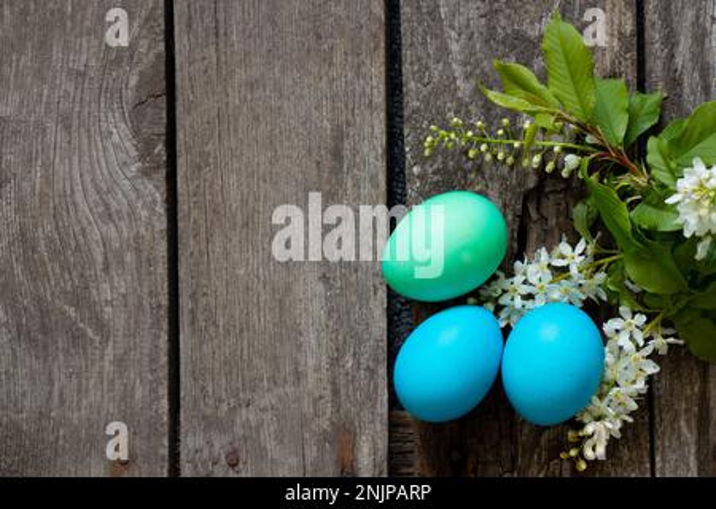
Input: Does the white flower at column 626, row 328 measure less than 4 centimeters from side to side?
1: Yes
2: No
Output: 1
Input: Check the length of the green leaf at column 570, row 69.
1: 4.8 centimeters
2: 3.2 centimeters
3: 2.2 centimeters
Output: 1
Input: Please work out how wide the turquoise egg at column 446, row 247 is.
1: 4.3 centimeters
2: 1.4 centimeters
3: 2.4 centimeters
Output: 1
Input: For a two-finger grasp, how wide is the blue egg at column 552, row 363?
1: 2.1 centimeters
2: 4.2 centimeters
Output: 2
Input: What's the green leaf at column 570, row 69's width?
1: 9.7 centimeters
2: 4.4 centimeters
3: 2.0 centimeters
Output: 3
